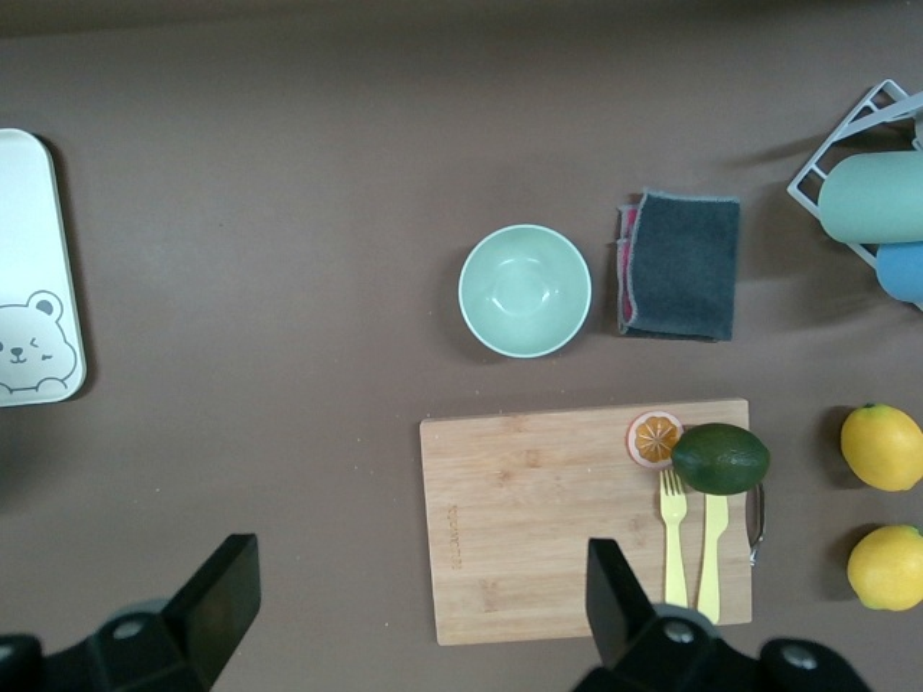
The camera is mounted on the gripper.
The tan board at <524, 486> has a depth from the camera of 55.8 cm.
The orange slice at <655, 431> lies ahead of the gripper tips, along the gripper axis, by 37.8 cm.
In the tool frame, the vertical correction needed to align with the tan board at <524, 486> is 12.4 cm down.
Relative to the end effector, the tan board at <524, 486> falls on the right.
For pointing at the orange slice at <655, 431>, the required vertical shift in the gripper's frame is down.
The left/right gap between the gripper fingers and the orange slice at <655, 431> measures 20.2 cm right.
